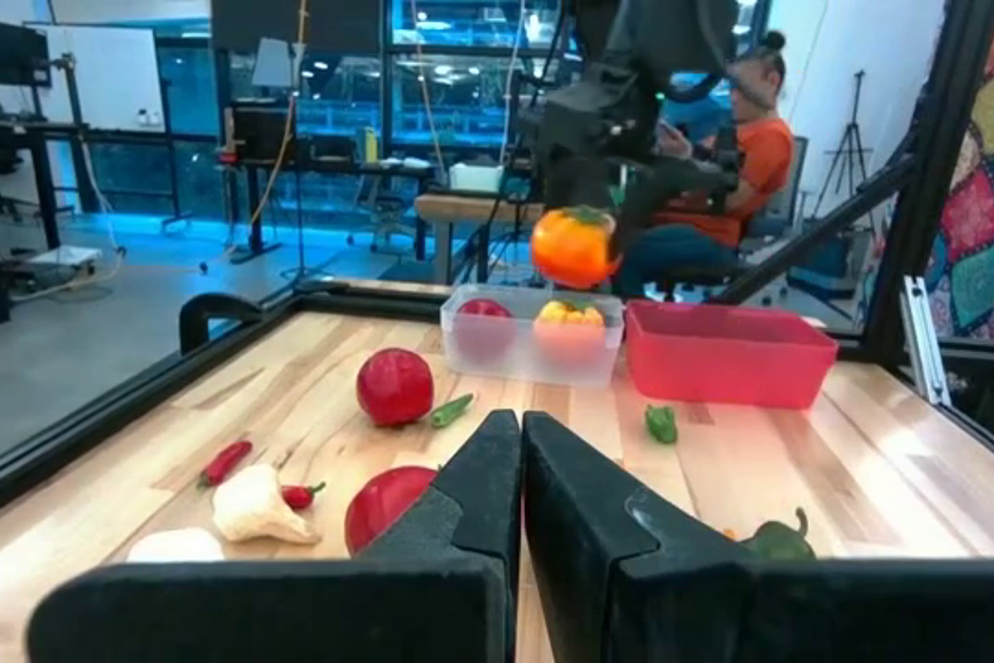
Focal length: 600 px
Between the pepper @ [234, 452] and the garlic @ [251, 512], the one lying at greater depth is the pepper.
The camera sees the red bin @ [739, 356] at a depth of 0.56m.
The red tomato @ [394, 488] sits 0.32m from the camera.
